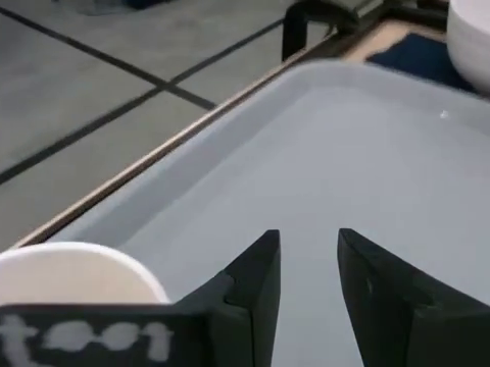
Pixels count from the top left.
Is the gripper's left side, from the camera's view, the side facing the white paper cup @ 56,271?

Yes.

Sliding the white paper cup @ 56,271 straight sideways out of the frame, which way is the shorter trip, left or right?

Left.

